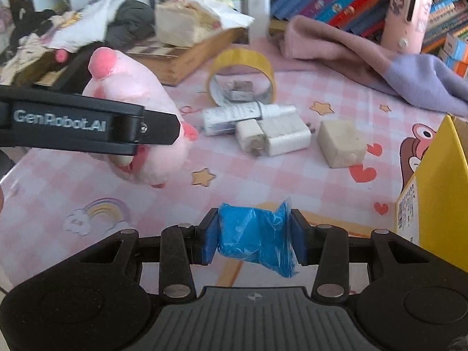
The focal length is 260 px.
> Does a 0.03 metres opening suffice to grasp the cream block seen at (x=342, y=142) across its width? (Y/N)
N
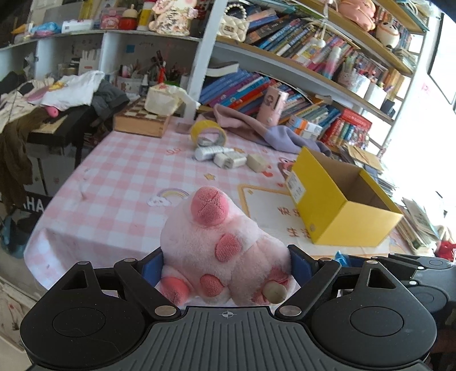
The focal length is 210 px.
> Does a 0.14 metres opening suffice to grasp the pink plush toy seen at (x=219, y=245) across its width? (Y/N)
Y
